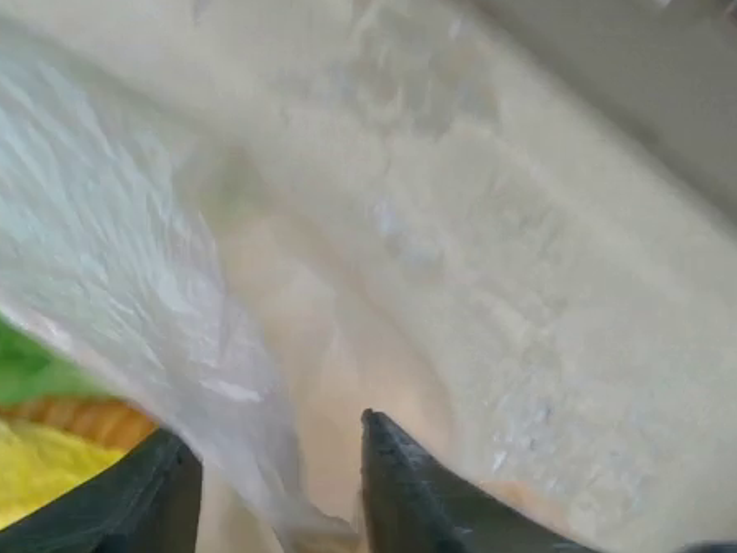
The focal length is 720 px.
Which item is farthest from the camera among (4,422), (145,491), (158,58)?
(158,58)

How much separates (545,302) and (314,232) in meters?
0.121

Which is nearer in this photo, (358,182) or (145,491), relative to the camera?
(145,491)

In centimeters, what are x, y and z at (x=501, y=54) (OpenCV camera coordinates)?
(6.7, -11.3, 37.9)

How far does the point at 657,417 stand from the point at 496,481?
3.49 inches

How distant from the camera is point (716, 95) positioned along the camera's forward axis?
1.032 feet

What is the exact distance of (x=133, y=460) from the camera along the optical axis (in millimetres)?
107

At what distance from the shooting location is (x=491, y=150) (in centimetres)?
37.1

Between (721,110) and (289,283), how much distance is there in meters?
0.202

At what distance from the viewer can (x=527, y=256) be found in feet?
1.205

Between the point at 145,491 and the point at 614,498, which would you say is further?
the point at 614,498

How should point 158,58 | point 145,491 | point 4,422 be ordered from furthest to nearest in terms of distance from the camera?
point 158,58, point 4,422, point 145,491

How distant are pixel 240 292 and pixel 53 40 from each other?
15.4 cm

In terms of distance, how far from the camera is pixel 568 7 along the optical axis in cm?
32.8

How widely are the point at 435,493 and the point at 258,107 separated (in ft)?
0.938

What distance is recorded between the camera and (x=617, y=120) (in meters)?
0.383

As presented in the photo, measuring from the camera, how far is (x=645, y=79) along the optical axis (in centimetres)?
33.6

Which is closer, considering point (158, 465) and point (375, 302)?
point (158, 465)

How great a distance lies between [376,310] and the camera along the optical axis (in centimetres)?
35.0

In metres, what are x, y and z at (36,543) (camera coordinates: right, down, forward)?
(-0.036, 0.029, 0.072)

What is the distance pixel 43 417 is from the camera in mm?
272

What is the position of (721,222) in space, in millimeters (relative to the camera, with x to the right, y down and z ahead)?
(180, -27, 389)

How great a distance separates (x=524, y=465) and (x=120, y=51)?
0.928 feet
